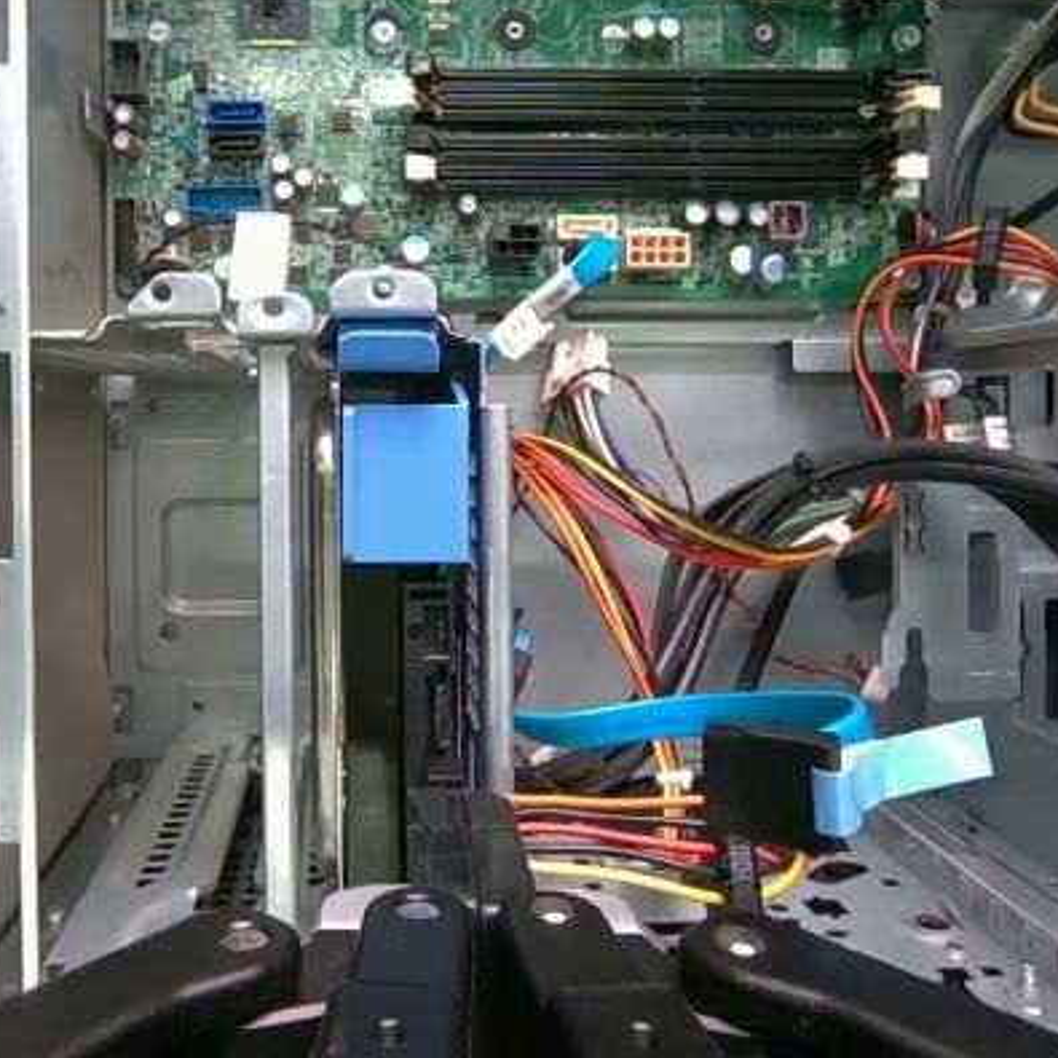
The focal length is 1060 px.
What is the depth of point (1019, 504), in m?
0.243
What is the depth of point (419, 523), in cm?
17.5
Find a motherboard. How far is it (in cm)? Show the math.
Position in the image: (429, 14)
Edge pixels: (108, 38), (922, 38)
Size in the image = 922 − 108 = 814 px
True size ≈ 24.0 cm
Depth = focal length × true size / size in the image = 1060 × 24.0 / 814 = 31.3 cm
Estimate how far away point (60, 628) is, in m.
0.264
